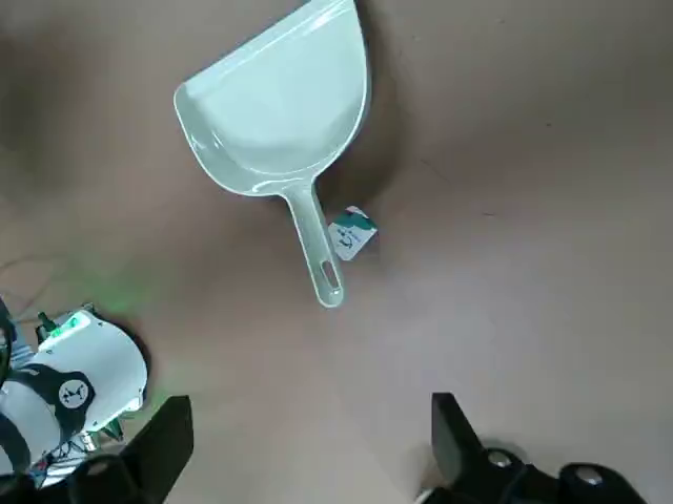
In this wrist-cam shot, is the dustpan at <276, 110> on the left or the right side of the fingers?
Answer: Left
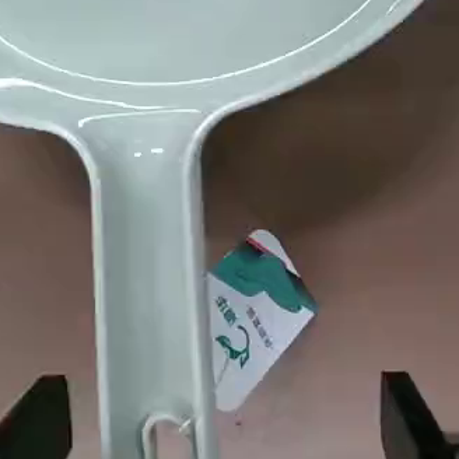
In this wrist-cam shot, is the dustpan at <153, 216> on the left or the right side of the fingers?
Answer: Left
